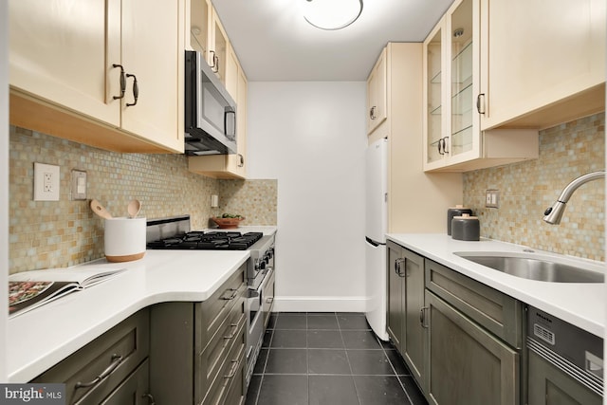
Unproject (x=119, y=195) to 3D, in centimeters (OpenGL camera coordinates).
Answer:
(-92, 3, -136)

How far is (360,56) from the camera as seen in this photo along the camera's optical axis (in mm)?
2393

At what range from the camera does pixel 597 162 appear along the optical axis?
122cm

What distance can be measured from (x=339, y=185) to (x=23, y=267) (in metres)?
2.38

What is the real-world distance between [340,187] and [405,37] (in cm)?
140

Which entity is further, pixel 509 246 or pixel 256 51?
pixel 256 51

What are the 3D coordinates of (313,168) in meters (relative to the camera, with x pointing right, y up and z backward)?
(0.10, 0.36, -2.87)

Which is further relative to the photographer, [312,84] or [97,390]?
[312,84]

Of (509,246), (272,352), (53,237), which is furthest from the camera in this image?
(272,352)

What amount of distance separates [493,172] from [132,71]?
2.13 m

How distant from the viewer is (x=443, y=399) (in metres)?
1.27

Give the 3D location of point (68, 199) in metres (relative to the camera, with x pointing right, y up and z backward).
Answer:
(-0.91, 0.01, -1.06)

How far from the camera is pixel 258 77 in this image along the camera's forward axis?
9.15 ft

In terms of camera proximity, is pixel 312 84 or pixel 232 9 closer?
pixel 232 9

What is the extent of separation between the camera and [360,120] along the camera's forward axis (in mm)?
2865

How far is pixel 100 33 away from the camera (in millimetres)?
822

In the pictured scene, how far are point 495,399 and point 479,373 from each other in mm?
97

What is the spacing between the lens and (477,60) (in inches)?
59.4

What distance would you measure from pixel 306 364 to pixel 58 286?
1.61 meters

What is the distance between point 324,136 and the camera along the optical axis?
2.87 meters

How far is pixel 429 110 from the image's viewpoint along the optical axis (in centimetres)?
219

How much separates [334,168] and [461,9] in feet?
5.17

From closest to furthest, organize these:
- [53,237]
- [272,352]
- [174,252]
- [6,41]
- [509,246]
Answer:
[6,41] < [53,237] < [174,252] < [509,246] < [272,352]
